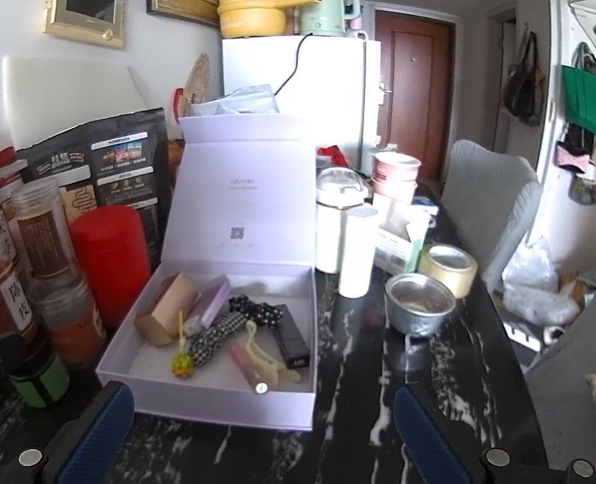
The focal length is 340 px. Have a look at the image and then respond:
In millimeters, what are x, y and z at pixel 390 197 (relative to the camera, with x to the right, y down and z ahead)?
(164, -81, 588)

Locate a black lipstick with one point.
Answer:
(291, 338)

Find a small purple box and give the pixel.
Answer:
(213, 302)

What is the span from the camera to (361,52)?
0.954 metres

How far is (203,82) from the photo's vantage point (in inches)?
30.09

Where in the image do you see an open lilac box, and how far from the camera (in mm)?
(272, 416), 295 mm

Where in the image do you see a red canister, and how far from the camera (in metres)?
(111,263), 0.373 metres

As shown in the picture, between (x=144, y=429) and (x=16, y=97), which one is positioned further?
(x=16, y=97)

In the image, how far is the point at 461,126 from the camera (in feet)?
10.508

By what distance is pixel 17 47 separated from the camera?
34.2cm

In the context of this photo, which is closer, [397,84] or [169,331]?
[169,331]

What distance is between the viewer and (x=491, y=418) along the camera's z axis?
309 mm

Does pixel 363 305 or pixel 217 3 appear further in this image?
pixel 217 3

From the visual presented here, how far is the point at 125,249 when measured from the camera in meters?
0.383

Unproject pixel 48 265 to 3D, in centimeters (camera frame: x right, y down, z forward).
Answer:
(-27.0, 1.8, 30.1)

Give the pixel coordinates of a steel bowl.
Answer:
[419, 305]

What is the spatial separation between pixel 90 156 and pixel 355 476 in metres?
0.522

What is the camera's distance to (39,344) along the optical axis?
275 millimetres

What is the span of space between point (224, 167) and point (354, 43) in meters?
0.717

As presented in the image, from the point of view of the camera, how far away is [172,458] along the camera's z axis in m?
0.260

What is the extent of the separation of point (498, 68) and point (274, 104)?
2871 millimetres

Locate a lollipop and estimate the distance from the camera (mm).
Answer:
(183,363), 340 mm

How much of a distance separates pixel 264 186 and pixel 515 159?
2.025 feet
